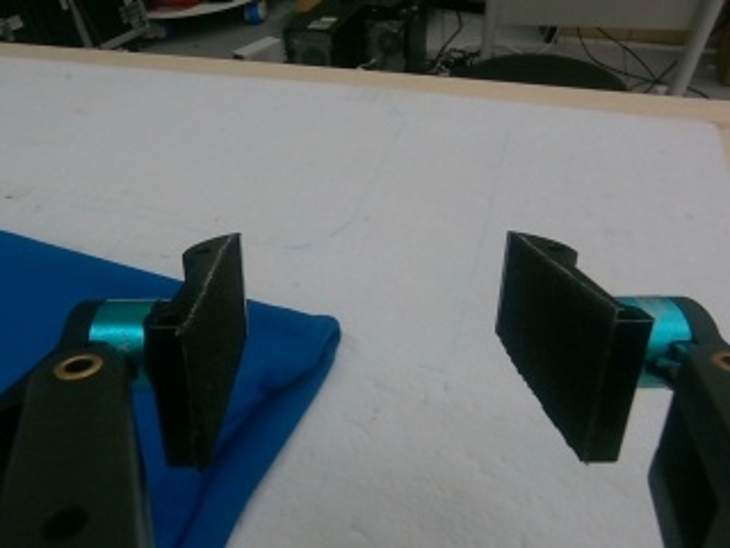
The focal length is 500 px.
Which is farther from the spot the photo was taken from, the point at x=484, y=108 or the point at x=489, y=361? -> The point at x=484, y=108.
depth of the point at x=231, y=81
Roughly is fine. Spell it out. -> Forty-three centimetres.
When you look at this picture and think about how far things are from the camera, which would you say is nearer, the point at x=117, y=35 or the point at x=327, y=44? -> The point at x=327, y=44.
